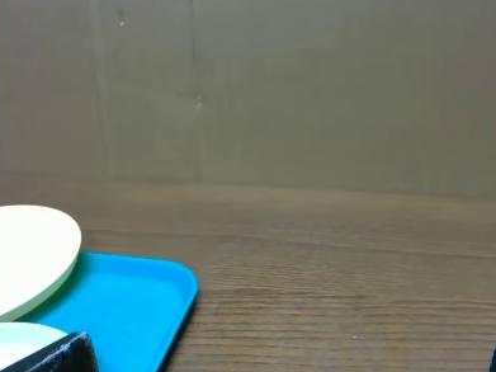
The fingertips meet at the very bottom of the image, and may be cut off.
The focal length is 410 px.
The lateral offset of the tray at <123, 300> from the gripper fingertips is 0.15 metres to the left.
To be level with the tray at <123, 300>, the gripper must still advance 0.23 metres.
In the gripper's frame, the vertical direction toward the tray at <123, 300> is down.
